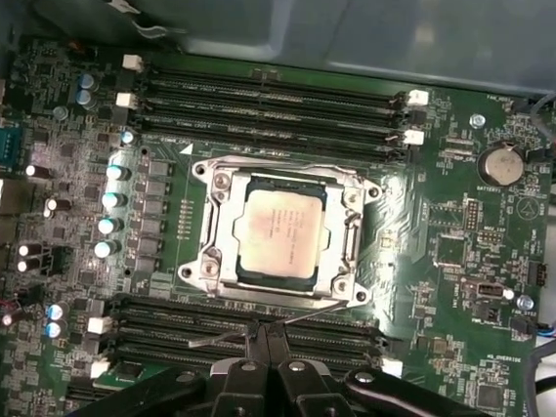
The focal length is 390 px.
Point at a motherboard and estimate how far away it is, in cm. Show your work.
Location: (216, 194)
Edges: (17, 227), (545, 228)
Size in pixels = √((545 − 17)² + (228 − 227)²) = 528 px
Physical size ≈ 28.8 cm
Depth = focal length × physical size ÷ size in pixels = 390 × 28.8 ÷ 528 = 21.3 cm
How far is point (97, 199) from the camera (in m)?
0.211
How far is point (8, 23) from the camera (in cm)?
17.0
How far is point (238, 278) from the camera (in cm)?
20.5
